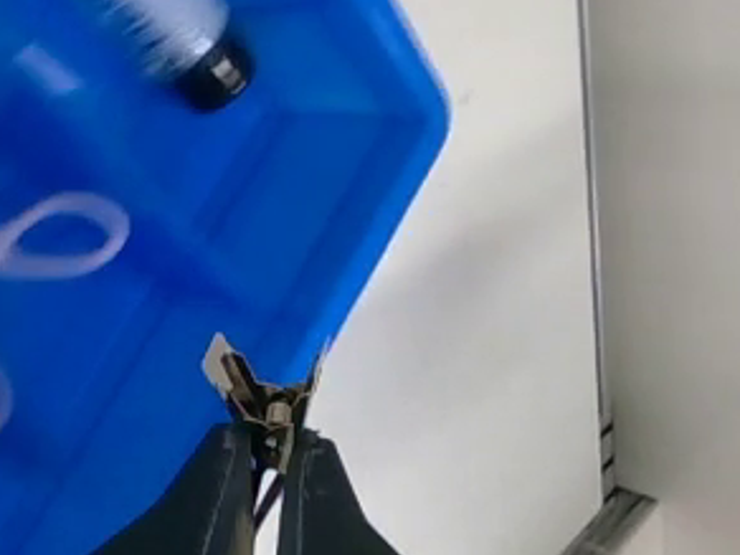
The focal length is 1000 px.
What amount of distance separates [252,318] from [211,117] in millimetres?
84

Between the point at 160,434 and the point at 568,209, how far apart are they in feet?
1.131

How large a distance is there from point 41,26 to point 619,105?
42.0cm

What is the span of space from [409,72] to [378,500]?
24.0 centimetres

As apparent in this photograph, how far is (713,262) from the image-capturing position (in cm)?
64.0

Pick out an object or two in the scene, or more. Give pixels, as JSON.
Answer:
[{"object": "thin clip", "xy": [262, 389]}]

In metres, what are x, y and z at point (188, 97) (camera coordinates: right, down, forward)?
(-0.059, -0.058, 0.323)

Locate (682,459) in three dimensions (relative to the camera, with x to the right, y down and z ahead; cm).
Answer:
(22.3, 13.1, 72.0)

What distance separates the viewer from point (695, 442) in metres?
0.706

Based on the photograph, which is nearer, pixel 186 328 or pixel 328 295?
pixel 328 295

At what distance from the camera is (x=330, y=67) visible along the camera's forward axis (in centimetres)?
33.2

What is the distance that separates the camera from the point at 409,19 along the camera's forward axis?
0.444m

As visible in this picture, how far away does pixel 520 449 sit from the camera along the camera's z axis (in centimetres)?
59.1

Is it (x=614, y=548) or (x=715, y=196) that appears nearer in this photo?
(x=715, y=196)

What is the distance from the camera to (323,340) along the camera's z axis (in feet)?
0.997

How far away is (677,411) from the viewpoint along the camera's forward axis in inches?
27.74

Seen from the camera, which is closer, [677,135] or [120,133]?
[120,133]

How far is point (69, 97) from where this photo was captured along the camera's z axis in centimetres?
31.1
